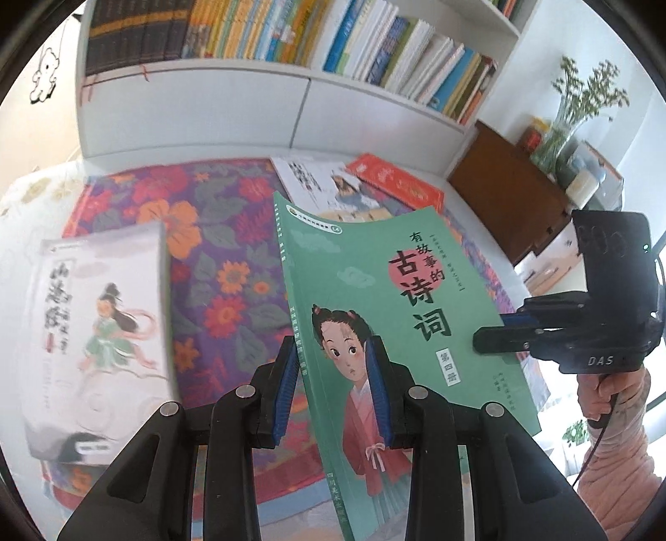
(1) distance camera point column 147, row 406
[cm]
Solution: 12.0 cm.
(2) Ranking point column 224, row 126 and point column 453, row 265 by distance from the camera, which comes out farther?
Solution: Point column 224, row 126.
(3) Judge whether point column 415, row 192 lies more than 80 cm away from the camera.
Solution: No.
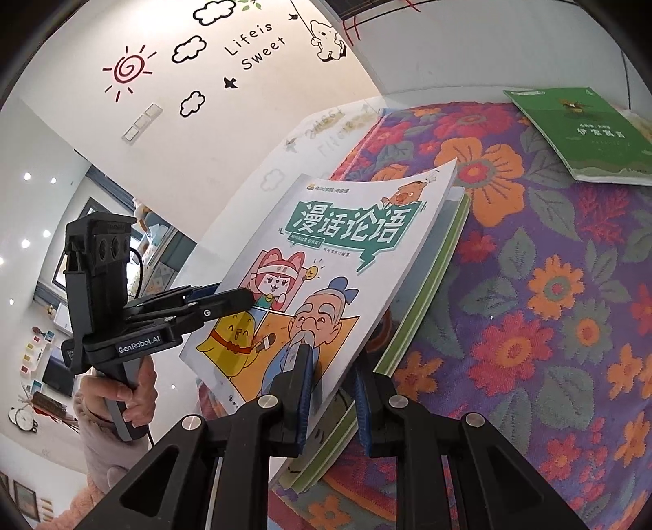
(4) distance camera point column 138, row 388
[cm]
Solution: 16.8 cm.
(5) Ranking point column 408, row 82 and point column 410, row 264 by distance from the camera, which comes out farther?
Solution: Point column 408, row 82.
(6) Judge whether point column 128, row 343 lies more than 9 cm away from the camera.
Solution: Yes.
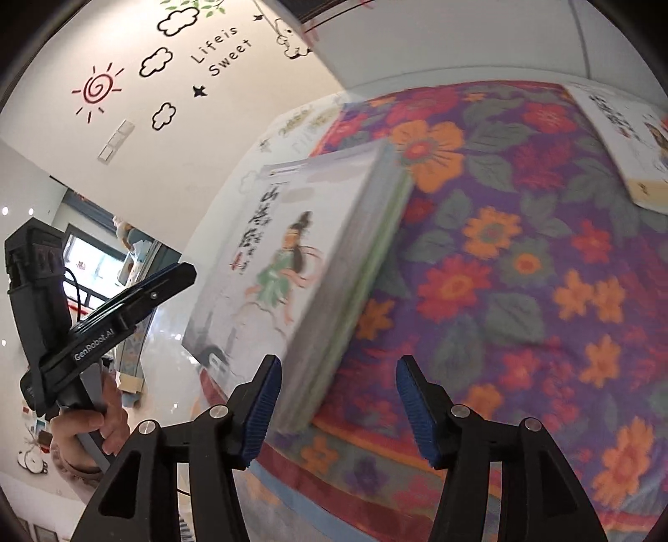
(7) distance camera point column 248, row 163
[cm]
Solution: 53.6 cm.
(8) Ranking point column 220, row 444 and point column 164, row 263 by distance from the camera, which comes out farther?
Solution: Point column 164, row 263.
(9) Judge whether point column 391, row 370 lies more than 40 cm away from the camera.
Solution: No.
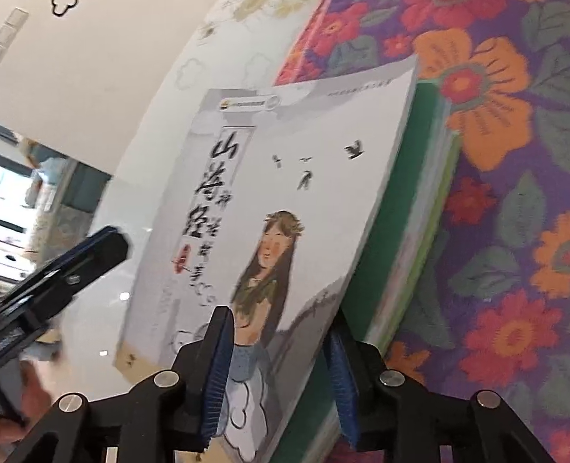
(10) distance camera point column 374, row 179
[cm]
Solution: 12.3 cm.
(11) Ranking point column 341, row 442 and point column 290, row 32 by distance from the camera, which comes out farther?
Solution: Point column 290, row 32.
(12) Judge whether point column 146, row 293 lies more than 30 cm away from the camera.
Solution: No.
